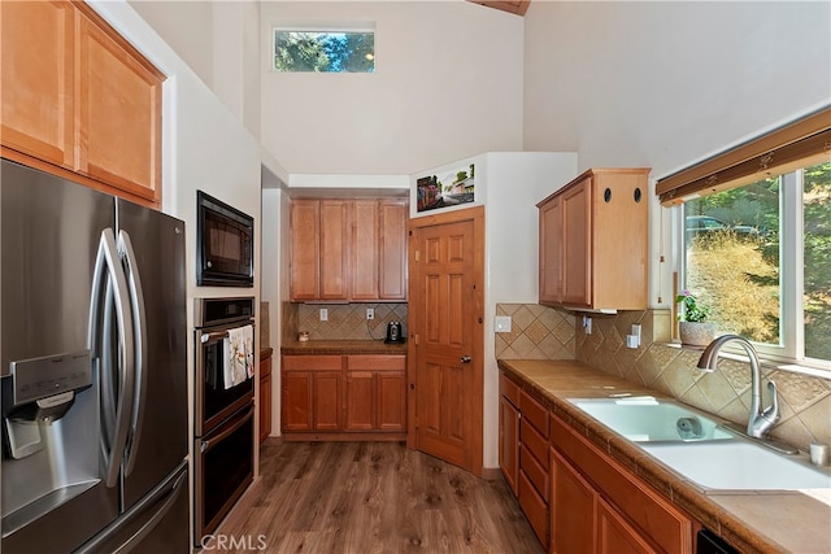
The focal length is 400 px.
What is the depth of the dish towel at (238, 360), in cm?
236.5
